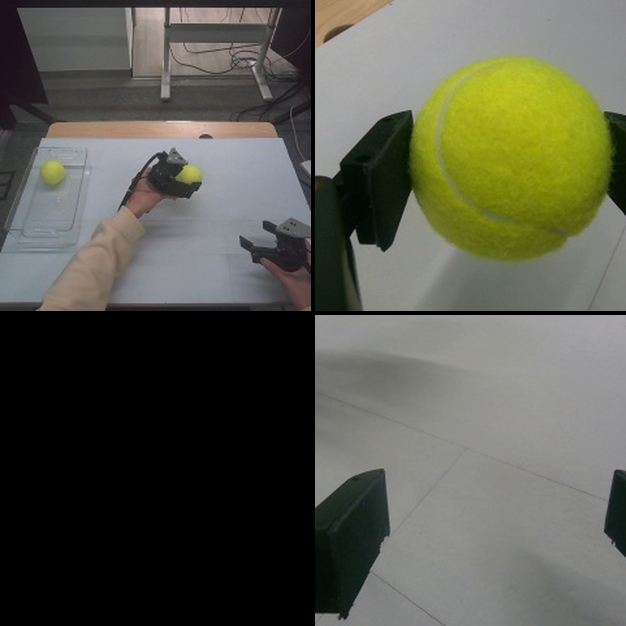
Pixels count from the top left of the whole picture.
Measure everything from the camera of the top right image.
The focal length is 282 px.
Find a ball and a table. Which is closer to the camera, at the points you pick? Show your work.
Ball: pixel (510, 156), depth ≈ 8.3 cm
Table: pixel (577, 39), depth ≈ 28.7 cm
Compare the depths: 8.3 < 28.7
Closer to the camera: ball
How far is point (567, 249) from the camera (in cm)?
17.5
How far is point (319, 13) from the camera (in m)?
0.32
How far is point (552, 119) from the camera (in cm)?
8.5
